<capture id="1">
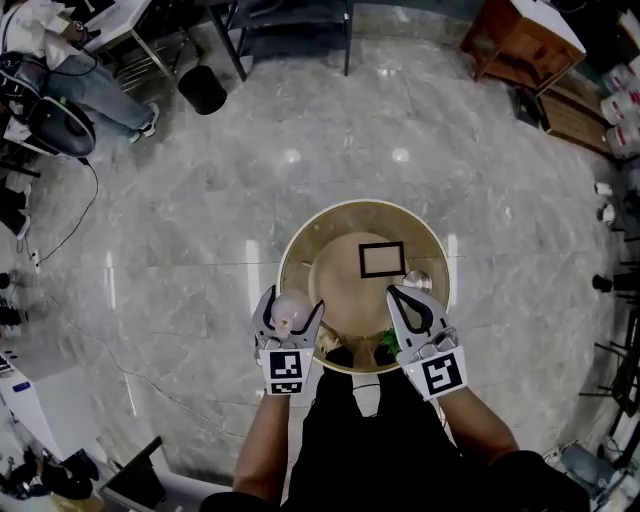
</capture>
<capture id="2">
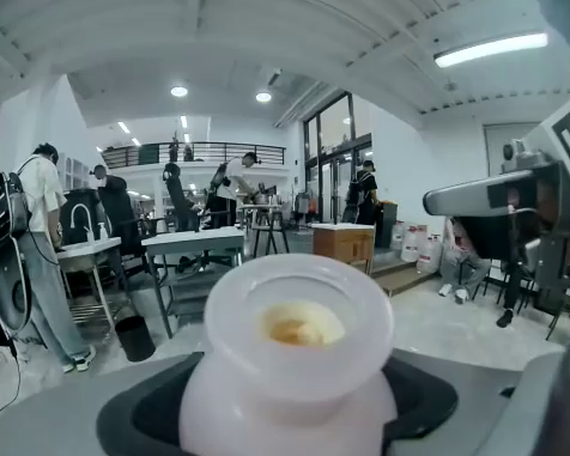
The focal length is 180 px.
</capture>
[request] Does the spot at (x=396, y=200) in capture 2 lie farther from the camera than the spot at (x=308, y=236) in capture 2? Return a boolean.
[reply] false
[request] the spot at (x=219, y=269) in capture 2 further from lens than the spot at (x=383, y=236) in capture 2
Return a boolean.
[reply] false
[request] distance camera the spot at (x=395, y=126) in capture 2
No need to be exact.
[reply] 331 cm
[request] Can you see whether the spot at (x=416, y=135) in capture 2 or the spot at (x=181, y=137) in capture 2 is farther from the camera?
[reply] the spot at (x=181, y=137) in capture 2
